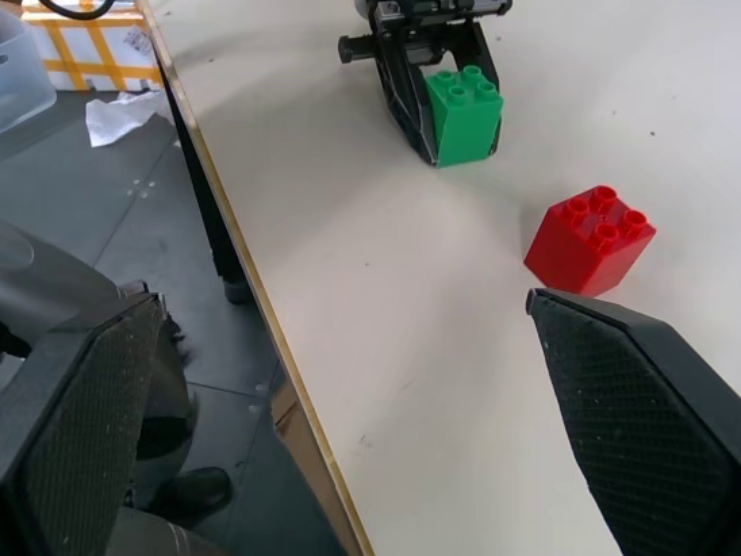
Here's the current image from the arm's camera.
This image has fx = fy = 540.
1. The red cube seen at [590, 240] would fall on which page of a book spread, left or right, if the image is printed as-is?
Right.
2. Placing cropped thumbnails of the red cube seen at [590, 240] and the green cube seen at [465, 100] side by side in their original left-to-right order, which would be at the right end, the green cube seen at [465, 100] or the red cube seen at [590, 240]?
The red cube.
